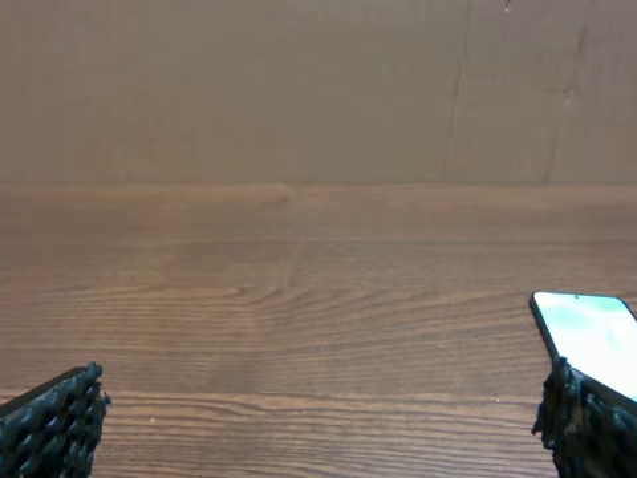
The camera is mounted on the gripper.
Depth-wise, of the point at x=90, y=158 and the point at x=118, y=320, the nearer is the point at x=118, y=320.
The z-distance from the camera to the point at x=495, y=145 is 0.598 m.
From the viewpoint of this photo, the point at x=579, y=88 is 0.560 m away.
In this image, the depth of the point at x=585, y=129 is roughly 0.584 m.
